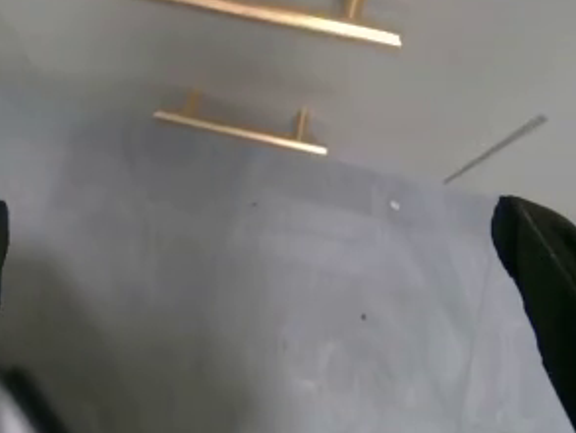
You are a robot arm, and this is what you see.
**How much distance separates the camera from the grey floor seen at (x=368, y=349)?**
73.1 cm

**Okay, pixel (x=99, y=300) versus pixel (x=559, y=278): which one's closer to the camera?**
pixel (x=559, y=278)

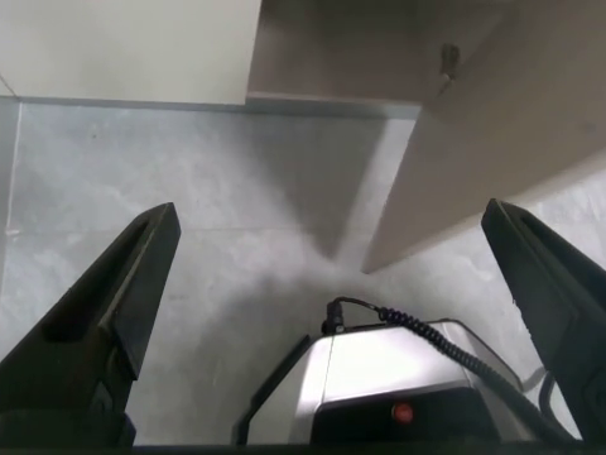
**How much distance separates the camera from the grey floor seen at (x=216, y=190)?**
86.9 cm

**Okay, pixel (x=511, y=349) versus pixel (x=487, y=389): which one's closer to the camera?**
pixel (x=487, y=389)

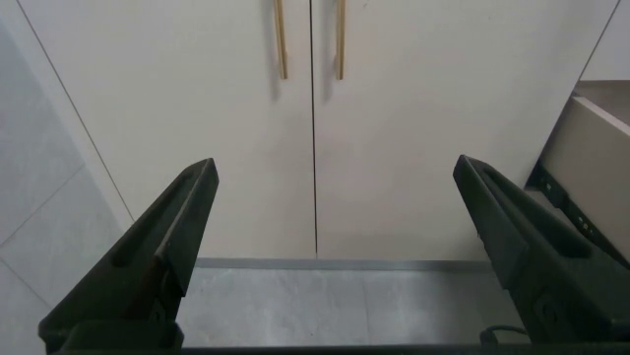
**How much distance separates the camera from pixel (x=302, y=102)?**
51.8 cm

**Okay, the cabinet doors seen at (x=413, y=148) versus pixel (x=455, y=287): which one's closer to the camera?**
the cabinet doors seen at (x=413, y=148)

